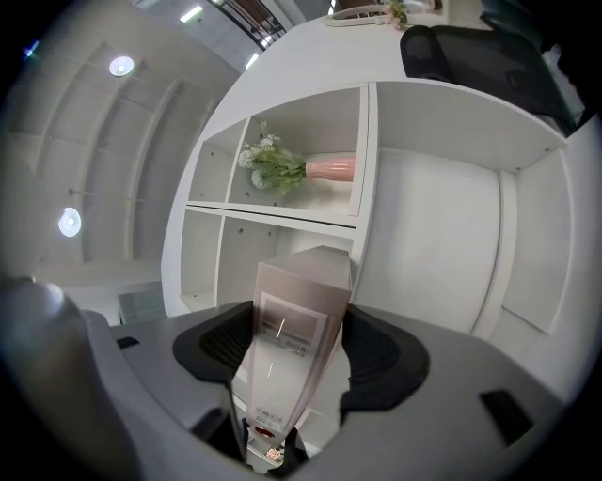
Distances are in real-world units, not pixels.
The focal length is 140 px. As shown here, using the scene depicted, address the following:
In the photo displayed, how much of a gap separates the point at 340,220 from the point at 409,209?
300 millimetres

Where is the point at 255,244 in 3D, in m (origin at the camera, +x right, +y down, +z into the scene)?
(-0.152, 0.022, 0.459)

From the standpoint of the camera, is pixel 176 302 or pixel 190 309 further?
pixel 176 302

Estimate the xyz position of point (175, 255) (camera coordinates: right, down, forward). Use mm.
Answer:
(-1363, 183, 1242)

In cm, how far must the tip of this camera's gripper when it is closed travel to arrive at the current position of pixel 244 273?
38.0

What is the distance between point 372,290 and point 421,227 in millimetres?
239

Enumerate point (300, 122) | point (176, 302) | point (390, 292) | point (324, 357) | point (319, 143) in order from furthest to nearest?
1. point (176, 302)
2. point (319, 143)
3. point (390, 292)
4. point (300, 122)
5. point (324, 357)

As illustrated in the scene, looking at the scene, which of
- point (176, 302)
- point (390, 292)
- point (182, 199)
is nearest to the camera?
point (390, 292)

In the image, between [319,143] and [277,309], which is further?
[319,143]

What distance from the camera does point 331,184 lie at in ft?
1.524

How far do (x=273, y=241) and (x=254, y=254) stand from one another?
3.83 inches

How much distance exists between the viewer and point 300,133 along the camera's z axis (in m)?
0.380

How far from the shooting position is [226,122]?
855 millimetres

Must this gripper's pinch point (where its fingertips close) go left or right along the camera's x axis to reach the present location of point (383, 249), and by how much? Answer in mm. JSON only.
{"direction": "right", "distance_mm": 251}

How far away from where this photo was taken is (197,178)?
490 mm

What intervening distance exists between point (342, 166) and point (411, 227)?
0.267 m

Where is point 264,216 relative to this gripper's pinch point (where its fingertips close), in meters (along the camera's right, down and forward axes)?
(-0.065, -0.096, 0.167)

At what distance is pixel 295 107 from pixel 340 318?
0.420m

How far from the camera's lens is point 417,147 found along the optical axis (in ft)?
1.033

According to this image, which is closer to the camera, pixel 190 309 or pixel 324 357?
pixel 324 357

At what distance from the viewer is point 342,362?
1.204 ft

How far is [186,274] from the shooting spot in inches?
21.05

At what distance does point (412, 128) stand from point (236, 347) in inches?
20.00

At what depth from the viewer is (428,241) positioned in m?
0.325

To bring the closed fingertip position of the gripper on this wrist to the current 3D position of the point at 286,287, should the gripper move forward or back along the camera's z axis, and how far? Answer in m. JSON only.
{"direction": "back", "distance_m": 0.029}

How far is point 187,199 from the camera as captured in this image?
18.81 inches

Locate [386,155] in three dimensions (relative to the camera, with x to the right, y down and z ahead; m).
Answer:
(0.275, -0.269, 0.382)
